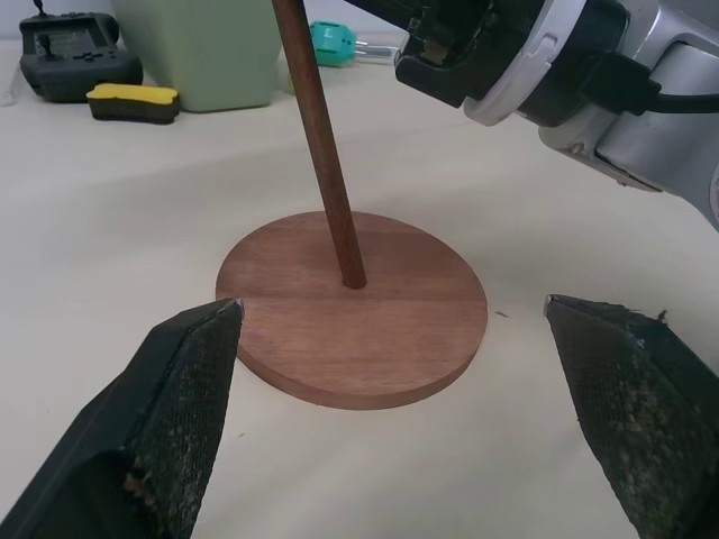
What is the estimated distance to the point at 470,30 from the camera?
0.142 meters

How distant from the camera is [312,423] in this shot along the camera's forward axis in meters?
0.176

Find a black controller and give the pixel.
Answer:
[67,52]

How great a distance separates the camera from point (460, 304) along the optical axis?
8.94 inches

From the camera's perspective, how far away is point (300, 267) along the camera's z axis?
0.772 feet

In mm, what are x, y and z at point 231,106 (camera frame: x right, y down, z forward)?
(-125, -163, 432)

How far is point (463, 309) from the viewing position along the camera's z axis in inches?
8.87

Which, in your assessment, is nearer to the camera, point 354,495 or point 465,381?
point 354,495

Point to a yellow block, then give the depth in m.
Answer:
(133,94), 0.382 m

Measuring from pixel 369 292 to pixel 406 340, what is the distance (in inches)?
1.37

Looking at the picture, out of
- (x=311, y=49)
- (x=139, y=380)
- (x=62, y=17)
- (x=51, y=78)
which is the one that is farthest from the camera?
(x=62, y=17)

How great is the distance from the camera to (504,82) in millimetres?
141

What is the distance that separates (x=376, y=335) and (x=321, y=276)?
0.154 feet

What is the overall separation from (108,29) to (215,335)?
53.8 cm

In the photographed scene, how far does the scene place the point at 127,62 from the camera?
0.405 meters

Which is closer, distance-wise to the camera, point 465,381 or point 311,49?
point 311,49

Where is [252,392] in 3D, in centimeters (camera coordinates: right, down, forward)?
(-4.5, 4.9, 18.4)

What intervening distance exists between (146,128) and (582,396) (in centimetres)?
40.1

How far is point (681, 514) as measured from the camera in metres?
0.062
